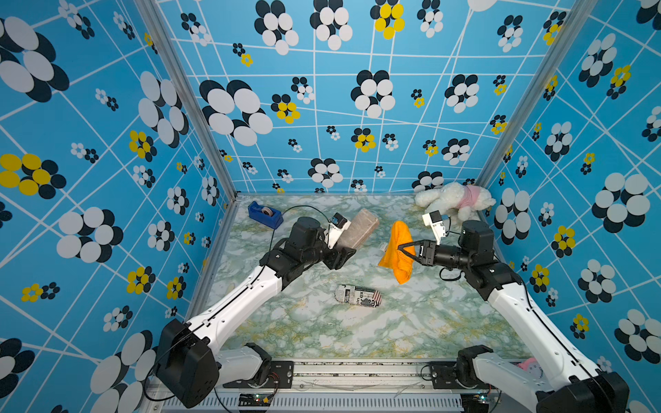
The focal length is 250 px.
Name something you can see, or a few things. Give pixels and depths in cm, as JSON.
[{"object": "newspaper print eyeglass case", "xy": [363, 296], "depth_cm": 87.1}, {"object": "blue tape dispenser", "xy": [267, 216], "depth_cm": 107.2}]
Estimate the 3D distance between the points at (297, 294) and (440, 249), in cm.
52.9
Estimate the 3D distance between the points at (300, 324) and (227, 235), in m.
0.517
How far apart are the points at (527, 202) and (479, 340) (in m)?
0.523
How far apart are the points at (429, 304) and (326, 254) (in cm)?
46.3
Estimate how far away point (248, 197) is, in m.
1.223
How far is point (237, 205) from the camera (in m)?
1.212
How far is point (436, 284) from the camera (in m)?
0.939
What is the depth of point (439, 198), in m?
1.121
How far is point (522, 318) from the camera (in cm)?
47.1
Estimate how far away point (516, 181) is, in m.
0.997
